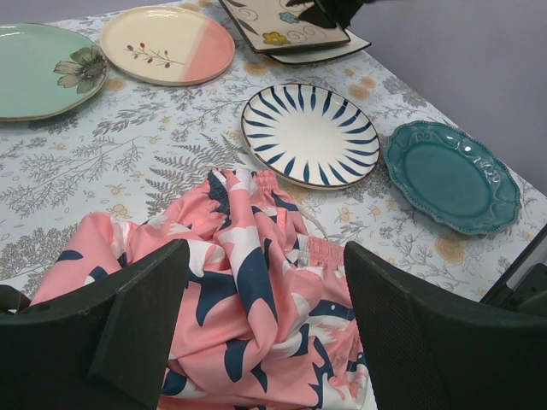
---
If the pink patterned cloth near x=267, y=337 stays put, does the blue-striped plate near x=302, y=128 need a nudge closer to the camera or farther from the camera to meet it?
Closer.
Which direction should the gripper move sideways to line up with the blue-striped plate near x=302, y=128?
Right.
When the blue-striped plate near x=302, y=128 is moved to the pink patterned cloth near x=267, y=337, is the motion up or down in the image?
Down.
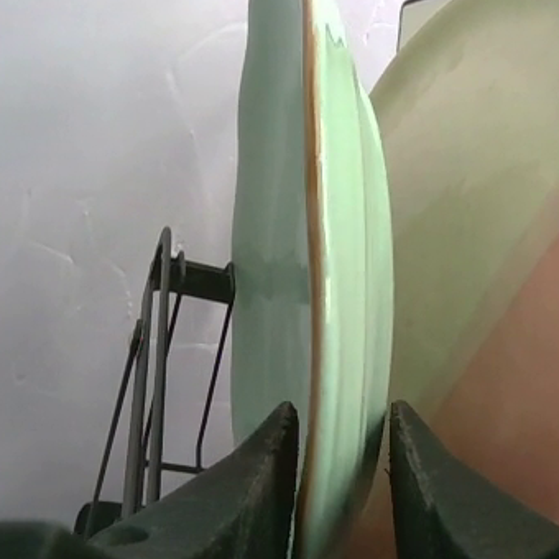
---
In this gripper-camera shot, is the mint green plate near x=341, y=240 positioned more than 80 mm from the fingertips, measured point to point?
No.
